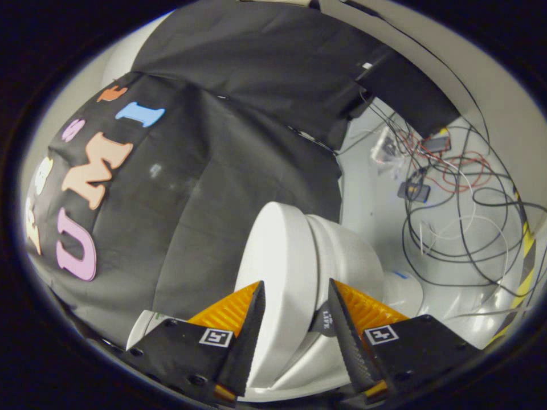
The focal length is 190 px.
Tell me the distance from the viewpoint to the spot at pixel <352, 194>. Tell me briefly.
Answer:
29.7 in from the camera.
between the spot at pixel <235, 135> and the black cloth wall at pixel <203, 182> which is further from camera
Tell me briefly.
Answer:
Probably the spot at pixel <235, 135>.
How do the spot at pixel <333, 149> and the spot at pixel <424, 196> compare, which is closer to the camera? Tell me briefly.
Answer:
Looks like the spot at pixel <424, 196>.
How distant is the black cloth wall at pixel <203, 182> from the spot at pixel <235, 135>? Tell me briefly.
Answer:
Roughly 12.9 in in a straight line.
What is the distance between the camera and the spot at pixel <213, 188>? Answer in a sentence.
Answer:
It's roughly 29.9 in from the lens.
